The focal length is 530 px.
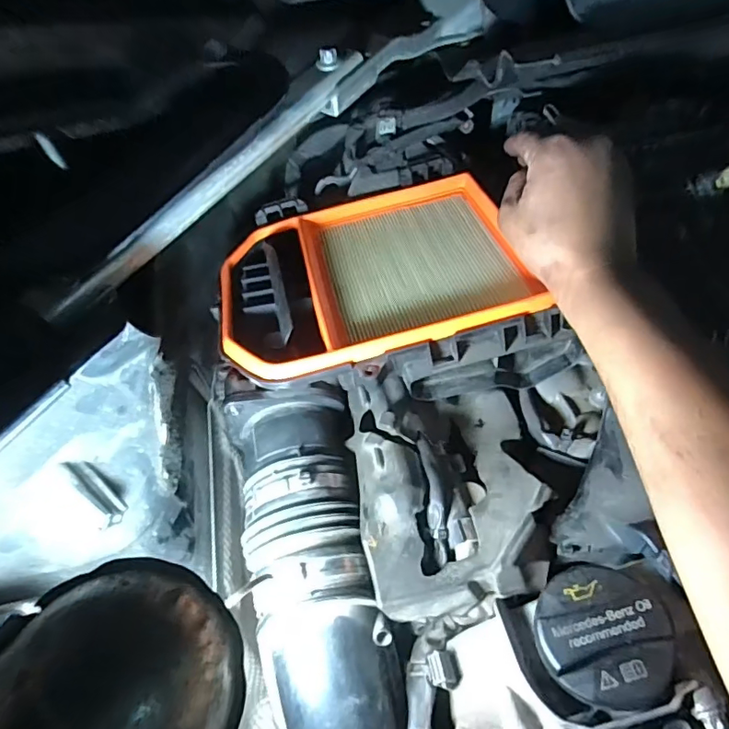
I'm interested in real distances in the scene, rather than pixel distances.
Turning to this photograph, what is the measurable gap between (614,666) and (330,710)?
0.138m

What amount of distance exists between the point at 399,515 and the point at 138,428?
167mm

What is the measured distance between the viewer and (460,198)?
46.1cm

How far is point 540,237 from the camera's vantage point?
0.325m

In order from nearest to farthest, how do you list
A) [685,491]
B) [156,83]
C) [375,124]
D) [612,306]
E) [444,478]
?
[685,491] < [156,83] < [612,306] < [444,478] < [375,124]

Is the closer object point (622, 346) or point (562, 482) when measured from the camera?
point (622, 346)

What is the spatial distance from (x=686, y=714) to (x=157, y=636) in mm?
237

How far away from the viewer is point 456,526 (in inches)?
12.49

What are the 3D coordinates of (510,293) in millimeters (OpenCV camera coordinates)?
(102, -50, 367)

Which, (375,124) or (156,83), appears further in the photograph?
(375,124)

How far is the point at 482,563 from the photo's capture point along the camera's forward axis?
0.973ft

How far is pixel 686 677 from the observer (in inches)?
9.47

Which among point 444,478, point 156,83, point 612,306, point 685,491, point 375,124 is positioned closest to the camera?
point 685,491

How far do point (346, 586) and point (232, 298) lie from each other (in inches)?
9.14

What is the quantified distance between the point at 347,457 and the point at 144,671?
192 millimetres

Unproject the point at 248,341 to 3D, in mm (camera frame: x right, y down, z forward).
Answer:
(-89, -18, 403)

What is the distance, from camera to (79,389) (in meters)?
0.276

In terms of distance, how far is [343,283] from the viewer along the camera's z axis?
404 mm

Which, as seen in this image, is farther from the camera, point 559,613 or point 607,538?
point 607,538

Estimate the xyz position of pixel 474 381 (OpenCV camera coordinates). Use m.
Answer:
(0.080, 0.012, 0.381)

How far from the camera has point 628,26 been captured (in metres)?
0.327

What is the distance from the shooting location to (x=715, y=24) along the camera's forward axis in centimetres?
35.0

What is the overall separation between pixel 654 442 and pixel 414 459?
13.8cm
